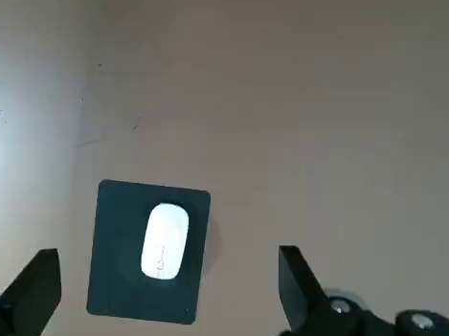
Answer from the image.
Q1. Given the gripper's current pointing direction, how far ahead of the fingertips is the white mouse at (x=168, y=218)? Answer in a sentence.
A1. Looking down the gripper's axis, the fingertips are behind the white mouse at (x=168, y=218) by 349 mm.

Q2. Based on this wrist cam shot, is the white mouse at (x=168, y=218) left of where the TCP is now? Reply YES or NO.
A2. YES

